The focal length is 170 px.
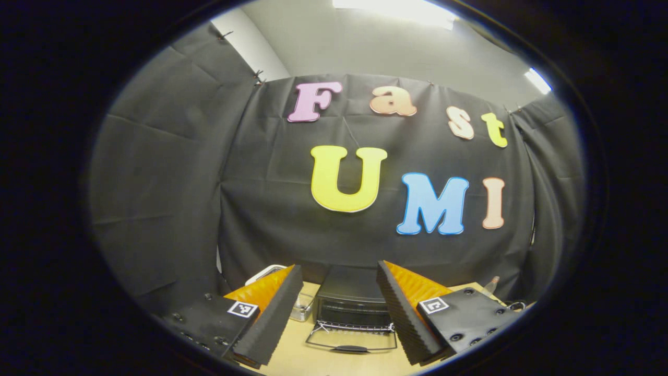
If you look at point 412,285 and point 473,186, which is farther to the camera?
point 473,186

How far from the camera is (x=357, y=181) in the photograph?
2.406 ft

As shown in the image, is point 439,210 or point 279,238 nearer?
point 439,210

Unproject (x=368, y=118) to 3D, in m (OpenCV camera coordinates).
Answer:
(0.169, -0.415, 0.754)

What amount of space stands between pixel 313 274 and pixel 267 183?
0.567m

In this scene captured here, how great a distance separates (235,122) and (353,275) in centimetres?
109.7

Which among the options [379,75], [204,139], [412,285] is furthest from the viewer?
[379,75]

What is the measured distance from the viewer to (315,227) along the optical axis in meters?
0.740

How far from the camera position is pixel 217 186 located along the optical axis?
74.1 cm

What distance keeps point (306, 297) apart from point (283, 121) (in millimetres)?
1028

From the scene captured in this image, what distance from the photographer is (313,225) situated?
2.434 ft

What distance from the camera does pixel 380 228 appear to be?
696 millimetres

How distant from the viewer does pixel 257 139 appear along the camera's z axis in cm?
82.2

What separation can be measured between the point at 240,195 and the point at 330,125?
24.58 inches

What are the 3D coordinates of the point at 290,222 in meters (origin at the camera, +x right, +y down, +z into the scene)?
(-0.210, 0.168, 0.759)

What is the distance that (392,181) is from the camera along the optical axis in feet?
2.310

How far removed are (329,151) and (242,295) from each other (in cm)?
74.5

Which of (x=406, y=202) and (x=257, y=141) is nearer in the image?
(x=406, y=202)

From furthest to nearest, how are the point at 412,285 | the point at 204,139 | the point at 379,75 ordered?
1. the point at 379,75
2. the point at 204,139
3. the point at 412,285

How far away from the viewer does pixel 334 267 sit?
602 mm

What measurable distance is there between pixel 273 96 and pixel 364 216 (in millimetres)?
988

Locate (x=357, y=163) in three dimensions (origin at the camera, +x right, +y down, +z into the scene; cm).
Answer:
(10.0, -14.1, 74.1)

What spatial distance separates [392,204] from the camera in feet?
2.280
